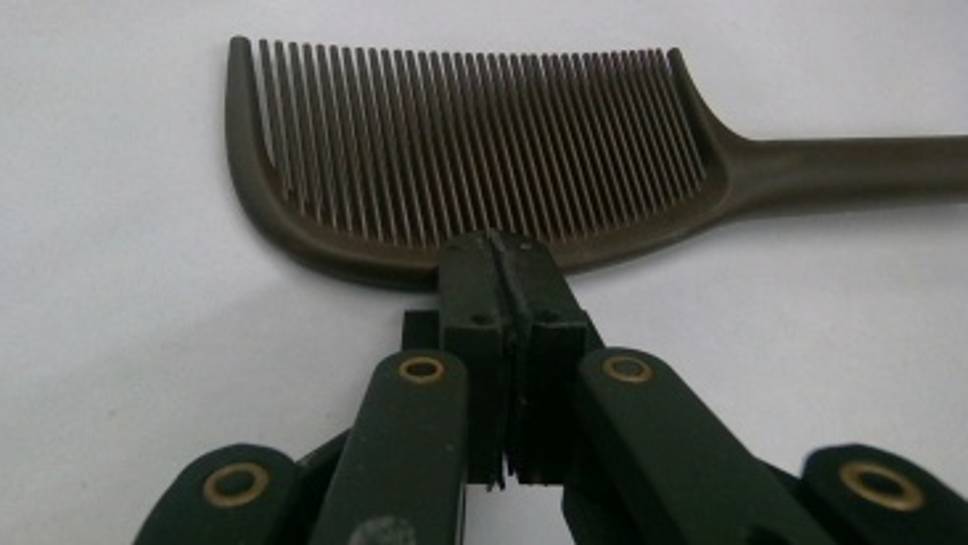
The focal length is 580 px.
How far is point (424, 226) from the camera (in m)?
0.105
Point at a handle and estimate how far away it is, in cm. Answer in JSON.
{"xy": [800, 175], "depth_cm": 13.5}
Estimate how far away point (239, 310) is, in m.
0.098
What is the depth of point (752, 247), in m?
0.141
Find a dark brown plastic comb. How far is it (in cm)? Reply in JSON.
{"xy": [403, 149], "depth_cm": 11.5}
